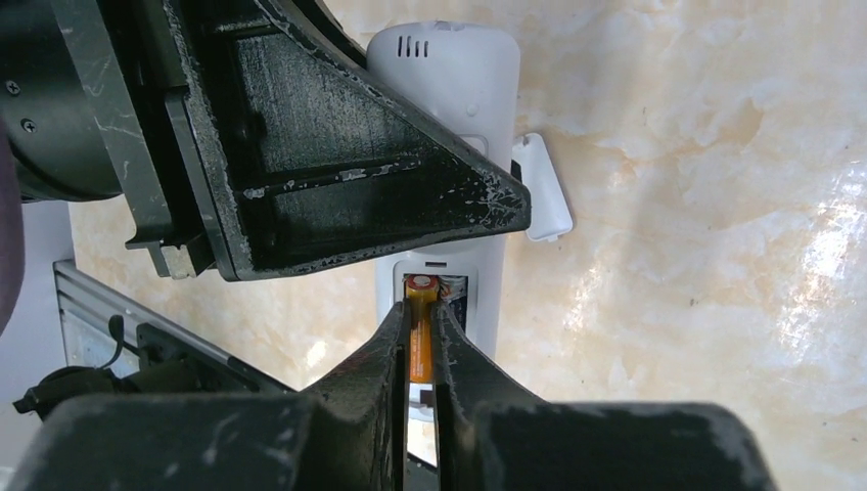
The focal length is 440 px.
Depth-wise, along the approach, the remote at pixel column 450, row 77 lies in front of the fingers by 1.3 in.
